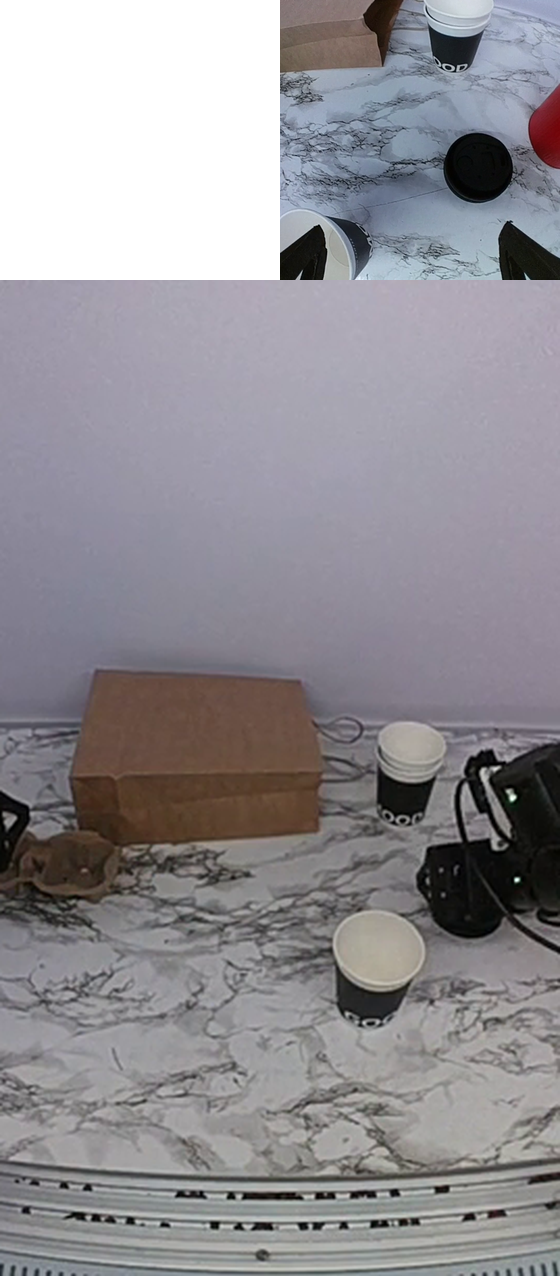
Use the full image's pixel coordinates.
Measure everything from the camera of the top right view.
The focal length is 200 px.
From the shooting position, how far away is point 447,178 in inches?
9.31

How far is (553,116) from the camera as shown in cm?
20.4

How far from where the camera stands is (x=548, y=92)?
0.292 meters

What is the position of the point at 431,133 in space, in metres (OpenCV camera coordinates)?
(0.016, -0.009, 0.276)

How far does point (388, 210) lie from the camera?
0.797 feet

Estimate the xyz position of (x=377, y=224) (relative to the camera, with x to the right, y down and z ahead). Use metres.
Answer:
(-0.054, 0.108, 0.237)

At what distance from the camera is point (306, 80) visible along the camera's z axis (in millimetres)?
324

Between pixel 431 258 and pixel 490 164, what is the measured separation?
0.446 ft

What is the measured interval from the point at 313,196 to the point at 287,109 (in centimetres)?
16.9

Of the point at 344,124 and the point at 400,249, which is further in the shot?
the point at 344,124

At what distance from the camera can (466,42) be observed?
8.98 inches

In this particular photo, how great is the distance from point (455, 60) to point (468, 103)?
6.6 cm

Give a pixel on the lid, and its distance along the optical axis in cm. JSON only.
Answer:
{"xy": [479, 167], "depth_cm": 22.9}

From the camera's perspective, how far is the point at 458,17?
18.8cm

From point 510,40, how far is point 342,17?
1.008 feet

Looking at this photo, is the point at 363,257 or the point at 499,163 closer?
the point at 363,257

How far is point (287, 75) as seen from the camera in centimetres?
33.6

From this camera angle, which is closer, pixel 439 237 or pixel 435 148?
pixel 439 237
